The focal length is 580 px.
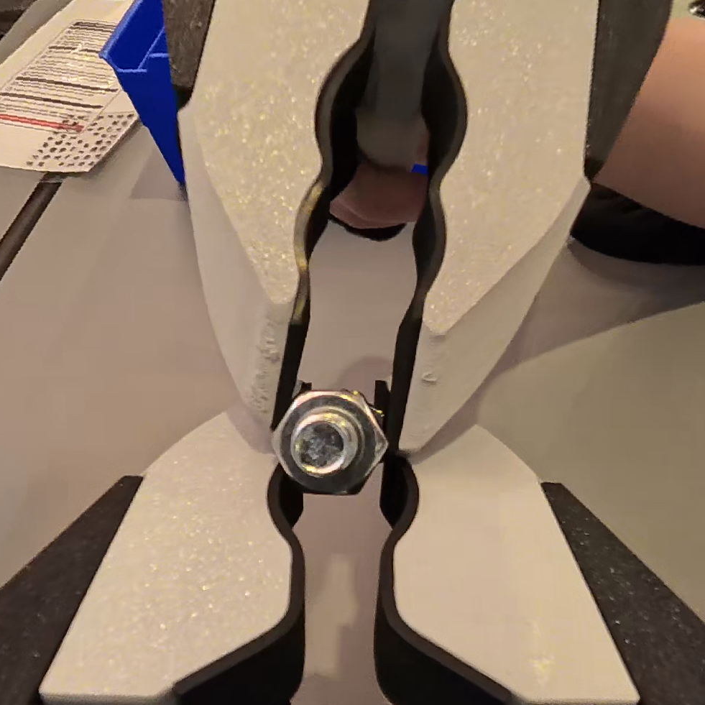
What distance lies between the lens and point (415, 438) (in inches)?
3.76

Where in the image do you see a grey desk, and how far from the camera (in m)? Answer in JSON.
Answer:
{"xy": [704, 476], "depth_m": 0.285}

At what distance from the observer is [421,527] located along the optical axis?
0.083m

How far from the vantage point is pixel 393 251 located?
0.406 meters

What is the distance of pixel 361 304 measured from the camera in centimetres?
38.0

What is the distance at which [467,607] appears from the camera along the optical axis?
0.070 meters

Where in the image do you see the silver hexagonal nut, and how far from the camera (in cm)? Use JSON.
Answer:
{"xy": [329, 448], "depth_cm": 8.6}

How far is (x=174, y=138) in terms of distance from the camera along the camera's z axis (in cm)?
43.6

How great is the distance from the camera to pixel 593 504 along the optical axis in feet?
0.926

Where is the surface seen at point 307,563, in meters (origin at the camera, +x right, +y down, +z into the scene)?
(-0.022, 0.108, 0.278)

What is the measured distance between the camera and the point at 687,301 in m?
0.353
